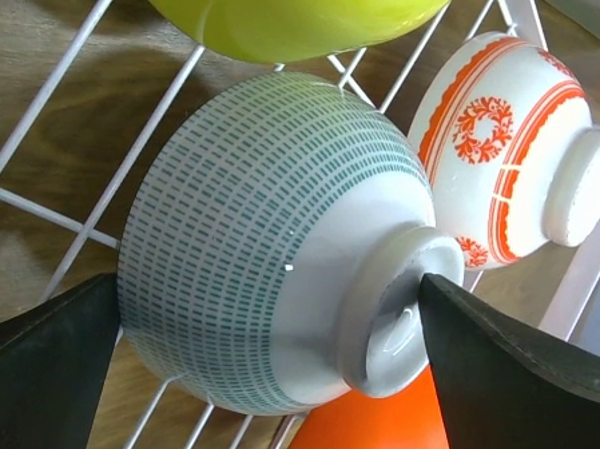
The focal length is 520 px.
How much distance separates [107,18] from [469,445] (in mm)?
154

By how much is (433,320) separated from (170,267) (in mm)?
66

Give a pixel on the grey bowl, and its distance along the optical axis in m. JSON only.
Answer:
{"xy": [246, 251], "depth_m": 0.123}

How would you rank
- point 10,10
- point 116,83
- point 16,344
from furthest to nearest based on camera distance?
1. point 116,83
2. point 10,10
3. point 16,344

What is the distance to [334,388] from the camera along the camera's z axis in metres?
0.145

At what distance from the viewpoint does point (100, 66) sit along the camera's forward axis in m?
0.164

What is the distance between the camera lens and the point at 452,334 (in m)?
0.117

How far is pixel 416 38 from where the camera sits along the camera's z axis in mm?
273

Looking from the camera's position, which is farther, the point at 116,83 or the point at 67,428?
the point at 116,83

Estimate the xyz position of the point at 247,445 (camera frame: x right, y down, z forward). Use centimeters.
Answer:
(-2.9, 12.3, 29.2)

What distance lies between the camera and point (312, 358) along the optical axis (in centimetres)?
13.1

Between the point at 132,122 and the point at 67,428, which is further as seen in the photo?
the point at 132,122

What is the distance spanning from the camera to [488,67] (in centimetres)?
20.9

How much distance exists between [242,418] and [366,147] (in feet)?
0.638

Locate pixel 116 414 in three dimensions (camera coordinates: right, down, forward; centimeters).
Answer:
(-7.7, 8.0, 21.8)

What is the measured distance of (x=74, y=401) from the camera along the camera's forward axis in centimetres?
11.7

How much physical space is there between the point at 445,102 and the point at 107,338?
0.152 meters

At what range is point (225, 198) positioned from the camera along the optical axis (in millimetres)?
126
